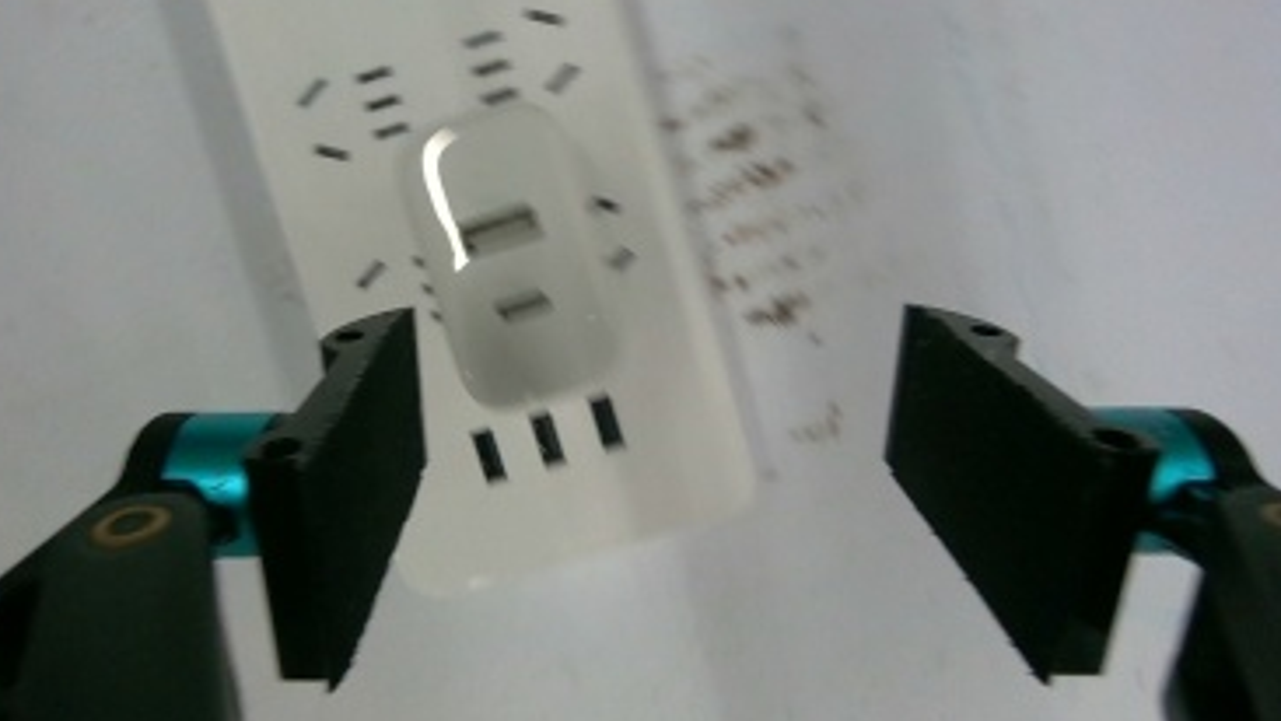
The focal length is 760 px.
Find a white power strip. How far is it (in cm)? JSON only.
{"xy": [421, 12], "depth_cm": 16.5}
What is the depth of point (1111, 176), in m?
0.191
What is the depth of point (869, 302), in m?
0.196
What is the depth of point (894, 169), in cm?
19.2
